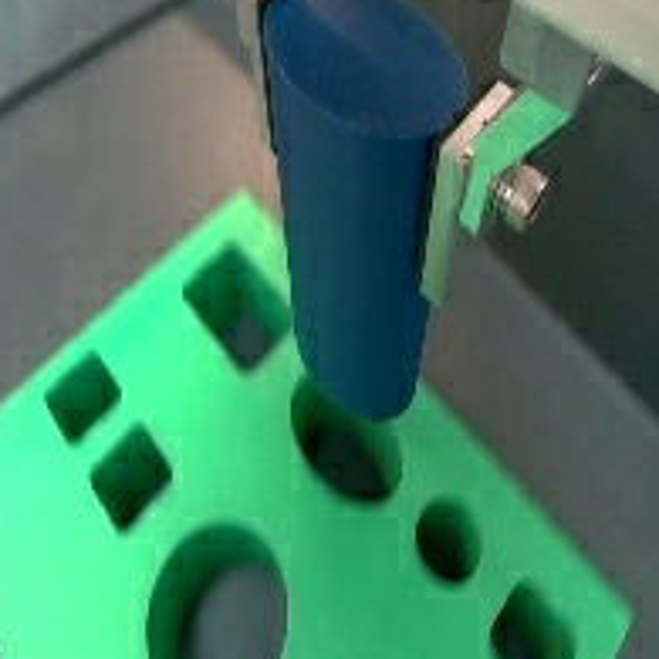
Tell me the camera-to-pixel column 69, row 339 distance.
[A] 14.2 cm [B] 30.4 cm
[B] 30.4 cm
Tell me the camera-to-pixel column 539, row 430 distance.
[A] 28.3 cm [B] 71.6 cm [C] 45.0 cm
[A] 28.3 cm
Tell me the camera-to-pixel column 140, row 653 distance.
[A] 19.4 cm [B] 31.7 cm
[A] 19.4 cm
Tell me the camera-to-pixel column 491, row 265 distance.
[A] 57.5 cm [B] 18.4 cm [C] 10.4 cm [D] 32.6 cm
[D] 32.6 cm
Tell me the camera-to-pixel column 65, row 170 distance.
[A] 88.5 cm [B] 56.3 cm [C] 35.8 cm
[C] 35.8 cm
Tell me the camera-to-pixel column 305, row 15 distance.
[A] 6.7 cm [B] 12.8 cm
[B] 12.8 cm
